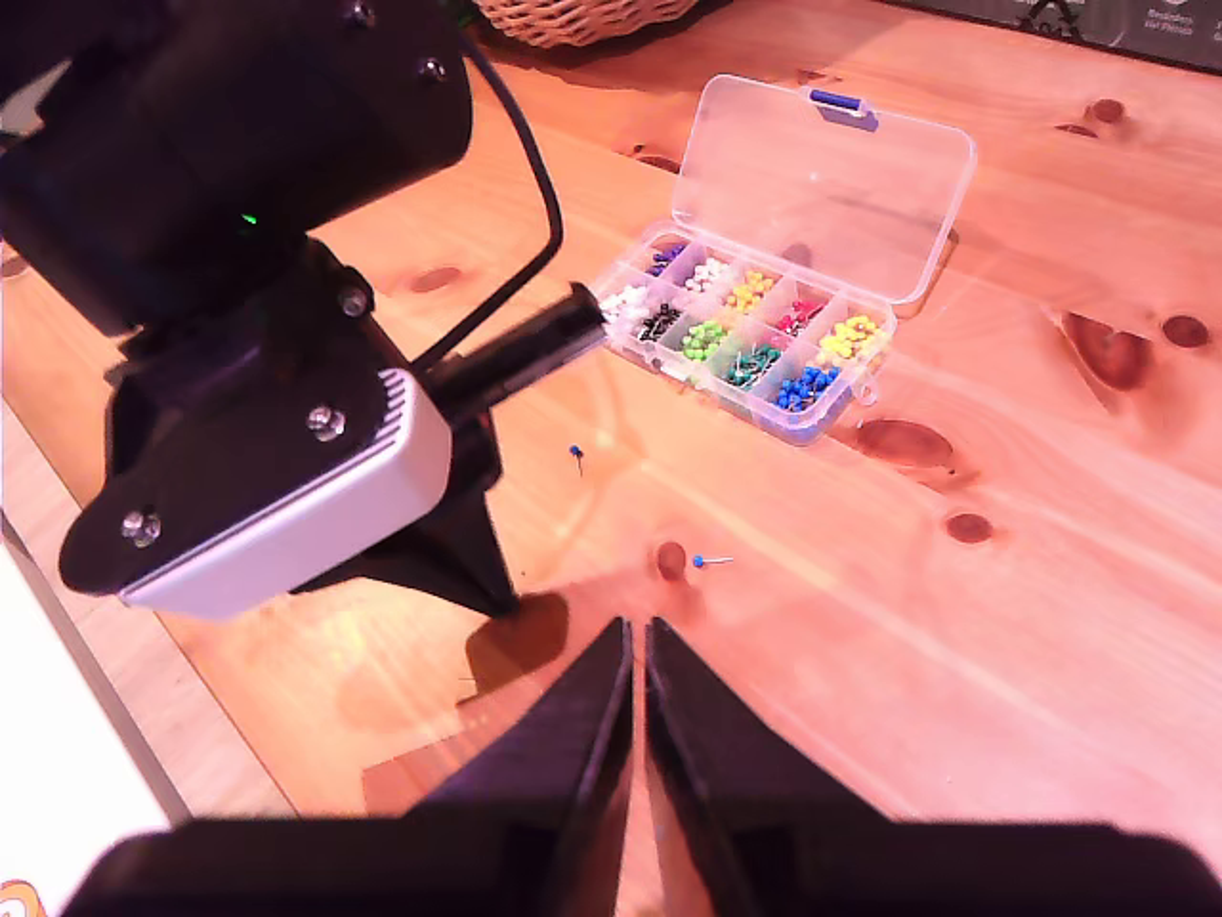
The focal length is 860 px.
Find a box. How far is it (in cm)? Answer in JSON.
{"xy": [812, 190], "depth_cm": 40.3}
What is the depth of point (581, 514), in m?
0.341
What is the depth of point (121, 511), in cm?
17.6
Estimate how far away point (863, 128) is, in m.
0.355
